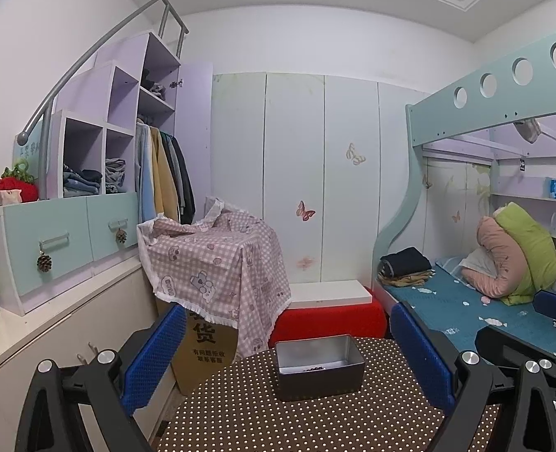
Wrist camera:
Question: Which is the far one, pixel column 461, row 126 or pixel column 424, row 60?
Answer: pixel column 424, row 60

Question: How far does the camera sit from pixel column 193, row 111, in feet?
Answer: 5.0

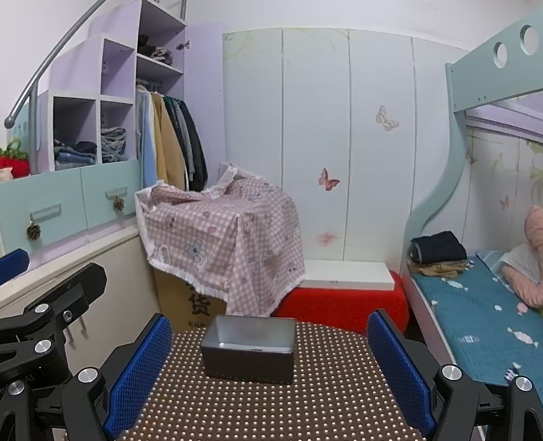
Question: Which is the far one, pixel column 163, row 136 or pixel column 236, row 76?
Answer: pixel column 236, row 76

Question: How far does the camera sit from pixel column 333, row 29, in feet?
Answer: 4.7

